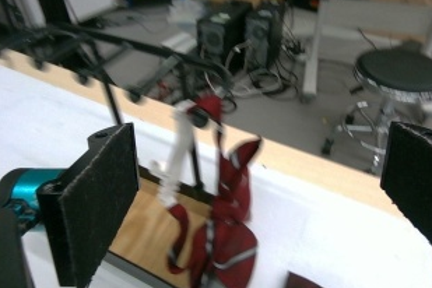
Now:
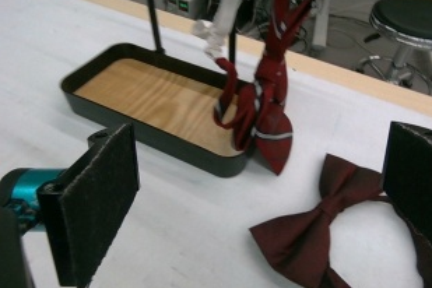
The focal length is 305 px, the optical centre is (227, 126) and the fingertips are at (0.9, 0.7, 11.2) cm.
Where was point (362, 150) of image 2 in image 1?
[325, 263]
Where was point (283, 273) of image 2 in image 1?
out of view
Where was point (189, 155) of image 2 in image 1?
[152, 283]
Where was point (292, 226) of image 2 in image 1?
out of view
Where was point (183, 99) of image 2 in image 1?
[153, 211]
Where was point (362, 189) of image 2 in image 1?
out of view
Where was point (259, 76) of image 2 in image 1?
[211, 215]
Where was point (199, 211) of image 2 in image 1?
out of view
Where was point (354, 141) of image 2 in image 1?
[318, 252]
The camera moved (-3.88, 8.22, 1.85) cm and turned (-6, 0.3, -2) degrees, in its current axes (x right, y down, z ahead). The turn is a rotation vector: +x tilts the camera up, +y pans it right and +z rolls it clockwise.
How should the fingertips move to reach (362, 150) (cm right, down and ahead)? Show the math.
Match in image 1: (325, 263)
Lens distortion: small
With the camera's turn undone = (325, 263) rotated by (6, -0.3, 2) degrees = (315, 229)
Parallax in y = 229 − 150 = 79 px
Pixels from centre = 229 − 126 = 103 px
Depth = (focal length × move down − pixels from centre × move ahead) / parallax = (305 × 8.22 − 103 × 1.85) / 79 = (2507.1 − 190.55) / 79 = 2316.55 / 79 = 29.3 cm
Right of the camera = (x − centre x) × depth / focal length = (362 − 227) × 29.3 / 305 = 13.0 cm
Down from the camera = (y − centre y) × depth / focal length = (150 − 126) × 29.3 / 305 = 2.3 cm
From the fingertips = (right, down, depth) − fingertips = (13.0, 2.3, 29.3) − (0.9, 0.7, 11.2) = (12.1, 1.6, 18.1) cm
Between the fingers? no
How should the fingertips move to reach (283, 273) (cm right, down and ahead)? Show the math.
Match in image 1: out of view, so can't triangulate
Depth ≈ 19.8 cm
Right of the camera = (x − centre x) × depth / focal length = (283 − 227) × 19.8 / 305 = 3.6 cm
Down from the camera = (y − centre y) × depth / focal length = (273 − 126) × 19.8 / 305 = 9.5 cm
From the fingertips = (right, down, depth) − fingertips = (3.6, 9.5, 19.8) − (0.9, 0.7, 11.2) = (2.7, 8.8, 8.6) cm
Between the fingers? no
